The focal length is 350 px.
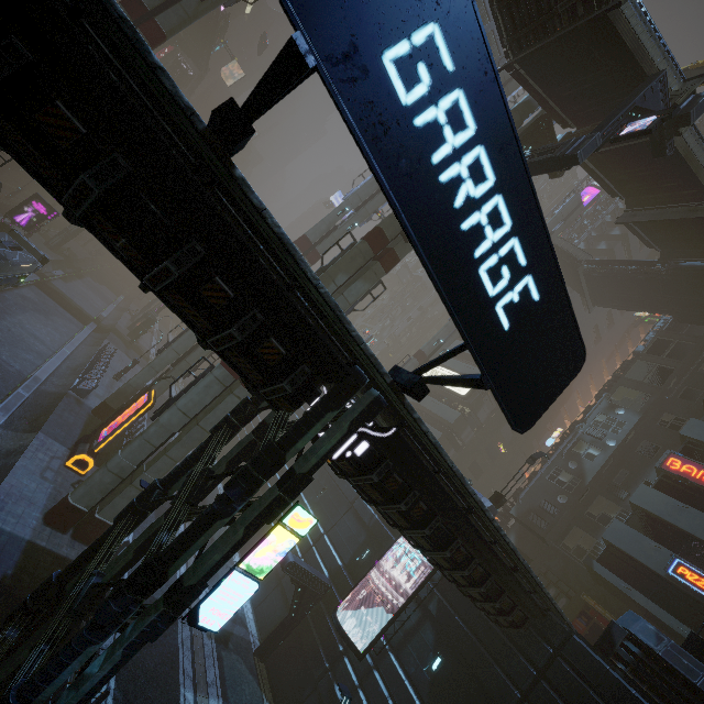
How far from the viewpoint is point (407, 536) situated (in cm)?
1008

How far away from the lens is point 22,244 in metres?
23.2

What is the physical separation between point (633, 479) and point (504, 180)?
3069 centimetres

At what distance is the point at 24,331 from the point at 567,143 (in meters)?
37.0

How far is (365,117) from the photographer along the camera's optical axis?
3.57m

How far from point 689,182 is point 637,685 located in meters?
24.7

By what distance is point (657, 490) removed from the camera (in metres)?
22.5

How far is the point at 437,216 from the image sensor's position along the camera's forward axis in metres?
4.24

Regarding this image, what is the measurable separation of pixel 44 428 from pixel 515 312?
23185 mm

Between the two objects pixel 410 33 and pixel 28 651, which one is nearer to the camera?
pixel 410 33

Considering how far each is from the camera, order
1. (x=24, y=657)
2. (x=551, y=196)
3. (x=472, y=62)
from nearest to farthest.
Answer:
(x=472, y=62)
(x=24, y=657)
(x=551, y=196)

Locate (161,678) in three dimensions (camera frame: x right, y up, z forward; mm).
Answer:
(-7048, -12045, 13000)

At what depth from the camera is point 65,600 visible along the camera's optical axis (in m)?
7.44

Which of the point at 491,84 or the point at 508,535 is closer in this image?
the point at 491,84

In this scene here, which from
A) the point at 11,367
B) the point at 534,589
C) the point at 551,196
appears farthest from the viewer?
the point at 551,196

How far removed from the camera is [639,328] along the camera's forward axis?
51375mm

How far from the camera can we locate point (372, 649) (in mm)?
15609

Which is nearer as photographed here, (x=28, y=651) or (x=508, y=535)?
(x=28, y=651)

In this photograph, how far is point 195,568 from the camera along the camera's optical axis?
280 inches

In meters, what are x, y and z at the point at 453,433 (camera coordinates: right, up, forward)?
(11.19, -9.01, 38.72)

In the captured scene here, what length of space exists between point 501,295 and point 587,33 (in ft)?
58.2

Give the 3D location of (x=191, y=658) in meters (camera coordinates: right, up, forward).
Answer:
(-6.75, -12.91, 14.84)

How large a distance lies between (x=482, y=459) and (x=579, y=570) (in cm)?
1771
